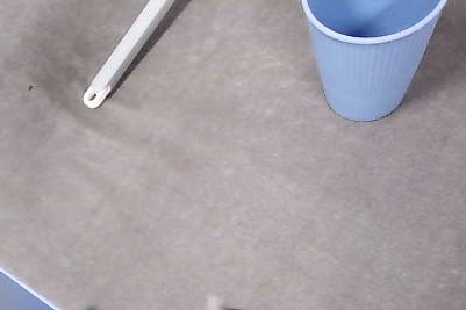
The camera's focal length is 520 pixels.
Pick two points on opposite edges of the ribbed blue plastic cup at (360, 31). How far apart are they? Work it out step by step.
Physical size ≈ 6.6 cm
Opposite edges: (310, 31), (432, 31)
Apparent size = 432 − 310 = 122 px
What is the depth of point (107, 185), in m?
0.436
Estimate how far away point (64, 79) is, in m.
0.490
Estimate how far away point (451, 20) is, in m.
0.404
